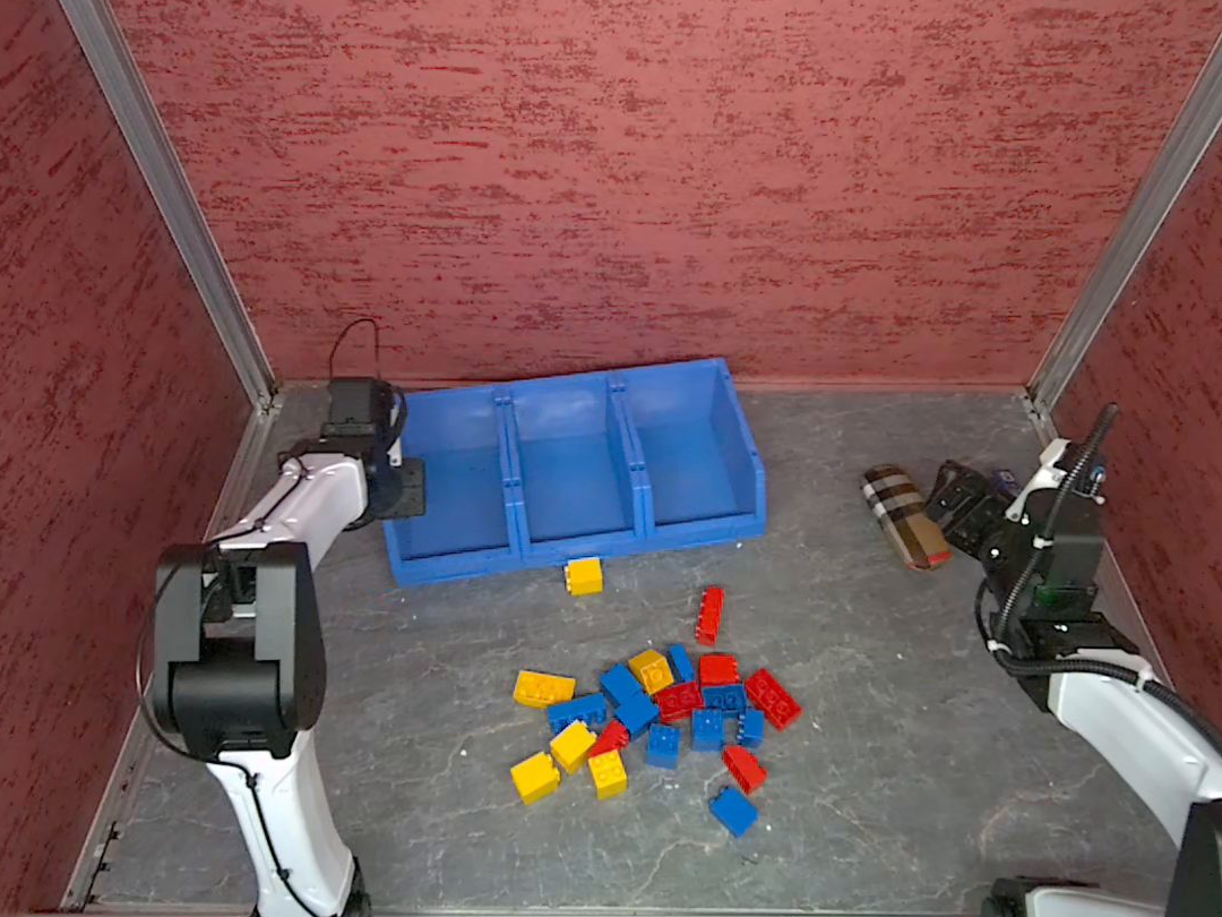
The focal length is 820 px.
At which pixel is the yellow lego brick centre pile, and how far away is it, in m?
(651, 667), 0.921 m
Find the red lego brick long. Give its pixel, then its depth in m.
(764, 688), 0.921 m
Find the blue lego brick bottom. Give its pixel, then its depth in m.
(730, 807), 0.861 m
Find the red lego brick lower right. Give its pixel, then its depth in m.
(742, 765), 0.864 m
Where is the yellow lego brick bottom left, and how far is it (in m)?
(536, 779), 0.852 m
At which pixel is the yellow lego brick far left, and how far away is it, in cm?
(540, 688), 92.5 cm
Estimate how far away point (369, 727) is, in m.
0.913
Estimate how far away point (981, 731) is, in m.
0.913
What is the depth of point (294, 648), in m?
0.529
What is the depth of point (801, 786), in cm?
87.1
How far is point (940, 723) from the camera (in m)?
0.920
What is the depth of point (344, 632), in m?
0.987
